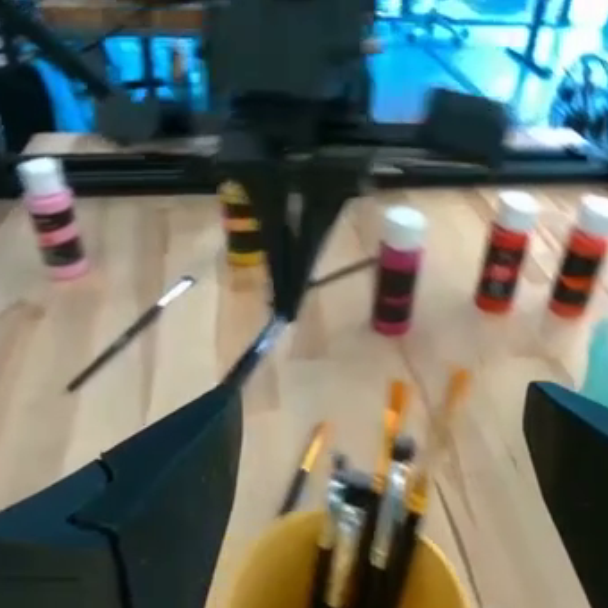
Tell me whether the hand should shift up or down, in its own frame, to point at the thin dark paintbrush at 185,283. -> down
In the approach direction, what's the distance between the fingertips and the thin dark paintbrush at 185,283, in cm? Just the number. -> 38
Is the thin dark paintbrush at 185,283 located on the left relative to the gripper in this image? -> Yes.
